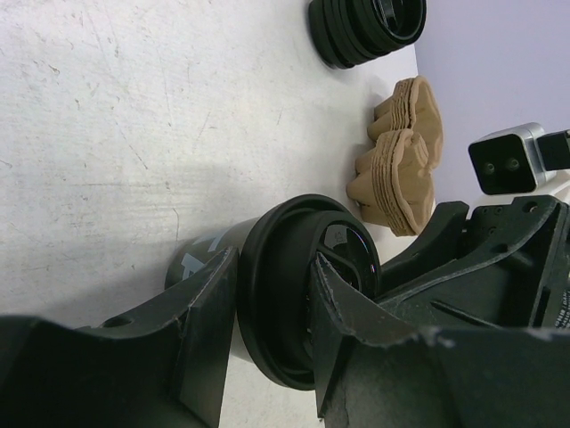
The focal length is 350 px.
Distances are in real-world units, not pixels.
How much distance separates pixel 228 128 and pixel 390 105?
0.23 metres

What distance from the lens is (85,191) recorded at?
17.7cm

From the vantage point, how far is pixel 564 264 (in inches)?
7.30

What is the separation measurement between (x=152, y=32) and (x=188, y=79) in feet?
0.11

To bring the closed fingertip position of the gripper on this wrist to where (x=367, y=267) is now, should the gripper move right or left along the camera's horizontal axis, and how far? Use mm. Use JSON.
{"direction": "right", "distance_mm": 47}

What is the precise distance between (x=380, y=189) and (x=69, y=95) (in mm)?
265

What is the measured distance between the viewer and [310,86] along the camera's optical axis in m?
0.35

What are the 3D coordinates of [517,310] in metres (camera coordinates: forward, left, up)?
(0.179, -0.121, -0.048)

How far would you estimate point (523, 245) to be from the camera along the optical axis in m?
0.18

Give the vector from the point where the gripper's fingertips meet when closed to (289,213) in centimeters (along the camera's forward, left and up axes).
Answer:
(0.8, -0.8, 1.9)

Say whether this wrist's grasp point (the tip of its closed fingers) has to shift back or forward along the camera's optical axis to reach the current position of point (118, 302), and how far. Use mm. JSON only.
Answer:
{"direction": "forward", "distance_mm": 35}

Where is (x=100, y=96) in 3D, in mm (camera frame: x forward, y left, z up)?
(187, 98, 65)

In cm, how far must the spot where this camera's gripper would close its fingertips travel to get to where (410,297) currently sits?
7.3

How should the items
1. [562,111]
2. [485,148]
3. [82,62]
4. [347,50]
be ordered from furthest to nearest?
[562,111]
[347,50]
[485,148]
[82,62]

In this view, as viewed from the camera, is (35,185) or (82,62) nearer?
(35,185)

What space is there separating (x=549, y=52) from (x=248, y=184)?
2.072ft

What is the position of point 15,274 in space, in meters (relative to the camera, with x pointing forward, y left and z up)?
(0.151, 0.117, -0.024)

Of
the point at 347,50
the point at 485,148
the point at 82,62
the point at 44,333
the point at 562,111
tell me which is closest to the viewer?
the point at 44,333

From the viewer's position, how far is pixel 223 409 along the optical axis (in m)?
0.23

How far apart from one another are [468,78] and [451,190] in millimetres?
217

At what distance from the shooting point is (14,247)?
152mm

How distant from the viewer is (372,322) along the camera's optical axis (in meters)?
0.08

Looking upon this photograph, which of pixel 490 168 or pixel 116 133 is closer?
pixel 116 133

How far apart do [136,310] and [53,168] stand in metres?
0.12

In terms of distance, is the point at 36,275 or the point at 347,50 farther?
the point at 347,50

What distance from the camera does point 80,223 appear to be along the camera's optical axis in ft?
0.57

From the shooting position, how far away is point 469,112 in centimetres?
67.6
